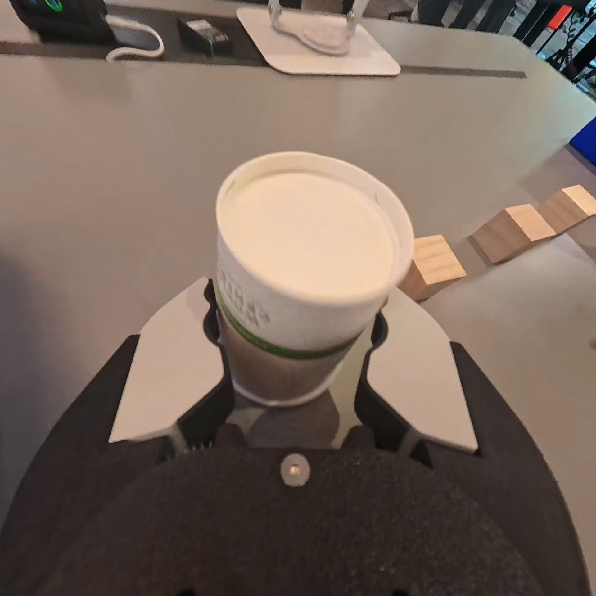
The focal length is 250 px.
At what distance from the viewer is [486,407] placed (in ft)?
0.215

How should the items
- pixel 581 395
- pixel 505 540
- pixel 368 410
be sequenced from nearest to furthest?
pixel 505 540 < pixel 368 410 < pixel 581 395

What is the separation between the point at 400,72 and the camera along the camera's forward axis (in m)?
0.400

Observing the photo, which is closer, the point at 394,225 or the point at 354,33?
the point at 394,225

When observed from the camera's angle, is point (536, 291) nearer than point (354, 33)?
Yes

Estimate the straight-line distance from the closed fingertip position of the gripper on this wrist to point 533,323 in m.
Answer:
0.239

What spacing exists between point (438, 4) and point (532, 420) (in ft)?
9.274

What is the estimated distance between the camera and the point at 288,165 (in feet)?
0.299

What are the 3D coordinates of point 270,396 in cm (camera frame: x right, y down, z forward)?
(-1.5, 5.2, 13.2)

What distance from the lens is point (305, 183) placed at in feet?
0.291

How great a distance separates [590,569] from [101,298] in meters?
0.352

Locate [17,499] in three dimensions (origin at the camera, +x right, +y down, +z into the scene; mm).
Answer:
(-54, 39, 48)

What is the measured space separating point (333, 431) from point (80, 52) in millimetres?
430

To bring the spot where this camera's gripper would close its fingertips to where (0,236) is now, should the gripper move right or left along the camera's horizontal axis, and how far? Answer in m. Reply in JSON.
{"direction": "left", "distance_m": 0.195}

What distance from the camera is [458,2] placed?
268.9cm

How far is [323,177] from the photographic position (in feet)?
0.302

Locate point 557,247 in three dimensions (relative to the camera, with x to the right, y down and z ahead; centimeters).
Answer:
(30.2, -5.9, 29.0)

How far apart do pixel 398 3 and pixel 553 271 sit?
425.2cm

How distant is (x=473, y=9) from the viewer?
6.472 feet

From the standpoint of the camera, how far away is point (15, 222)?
171 millimetres

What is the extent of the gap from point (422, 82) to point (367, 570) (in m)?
0.564

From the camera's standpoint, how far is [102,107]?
0.233 metres

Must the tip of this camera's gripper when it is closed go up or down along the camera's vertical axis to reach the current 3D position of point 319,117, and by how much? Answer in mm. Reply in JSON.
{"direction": "up", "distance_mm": 207}

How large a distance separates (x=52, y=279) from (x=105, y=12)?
319 millimetres

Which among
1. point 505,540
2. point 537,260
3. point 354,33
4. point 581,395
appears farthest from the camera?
point 354,33

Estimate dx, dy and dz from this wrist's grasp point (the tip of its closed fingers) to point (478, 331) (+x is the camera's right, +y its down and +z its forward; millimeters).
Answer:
(156, 39, 72)
